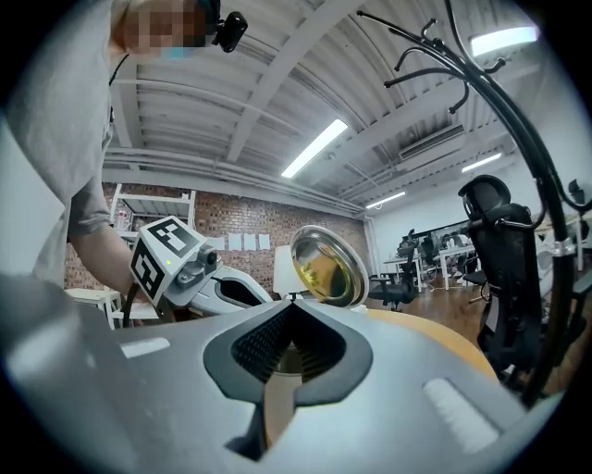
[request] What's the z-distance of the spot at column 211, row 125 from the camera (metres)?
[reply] Looks like 1.51 m.
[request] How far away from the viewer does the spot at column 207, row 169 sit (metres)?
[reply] 1.86 m or so.
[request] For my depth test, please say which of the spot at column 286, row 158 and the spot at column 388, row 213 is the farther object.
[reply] The farther one is the spot at column 388, row 213.
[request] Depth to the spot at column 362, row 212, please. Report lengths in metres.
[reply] Maybe 4.64 m.
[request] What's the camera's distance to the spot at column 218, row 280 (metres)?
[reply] I'd estimate 0.17 m.
